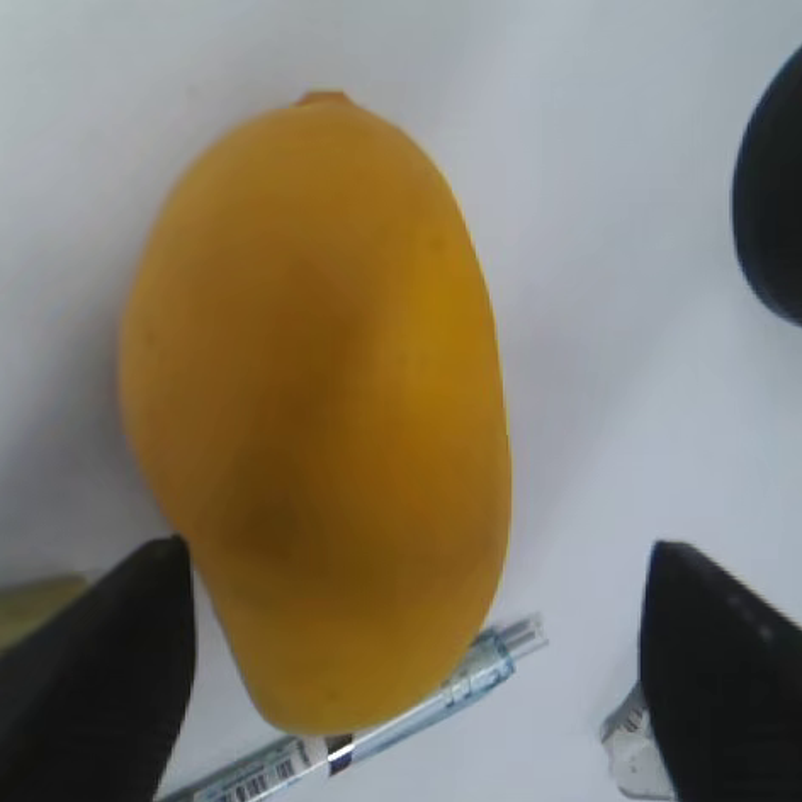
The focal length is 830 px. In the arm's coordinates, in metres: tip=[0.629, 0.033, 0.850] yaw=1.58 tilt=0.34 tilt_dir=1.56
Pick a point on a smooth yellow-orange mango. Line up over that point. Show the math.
Smooth yellow-orange mango: at (313, 389)
Going straight down, the gripper lands at: (379, 559)
Gap right in the picture ≈ -0.010 m
Gap up in the picture ≈ 0.030 m
Picture right, in the arm's axes = (cos(yaw), sin(yaw)) = (cos(1.58), sin(1.58)) = (-0.009, 1.000)
Picture up, in the arm's axes = (-sin(yaw), cos(yaw)) = (-1.000, -0.009)
Move = gap right × picture right + gap up × picture up = -0.010 × (-0.009, 1.000) + 0.030 × (-1.000, -0.009) = (-0.030, -0.010) m
Goal = tip + move = (0.629, 0.033) + (-0.030, -0.010) = (0.599, 0.023) m
Distance to move = √((-0.030)² + (-0.010)²) = 0.032 m
Lined up before the move (within 0.02 m)? 0.032 ≥ 0.02, so no
